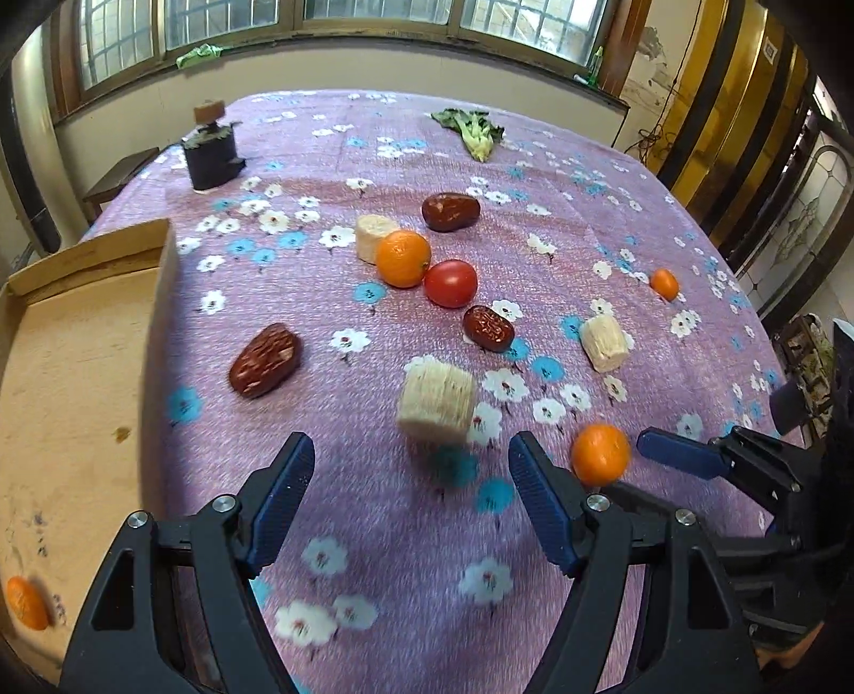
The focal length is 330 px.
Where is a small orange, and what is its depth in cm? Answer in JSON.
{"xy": [404, 251], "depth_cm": 18.9}
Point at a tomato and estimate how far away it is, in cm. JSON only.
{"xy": [452, 280], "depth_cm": 19.0}
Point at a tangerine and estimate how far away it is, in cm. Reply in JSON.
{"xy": [662, 280], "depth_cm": 24.4}
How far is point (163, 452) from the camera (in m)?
0.13
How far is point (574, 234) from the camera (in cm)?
27.7
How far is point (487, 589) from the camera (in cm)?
11.7
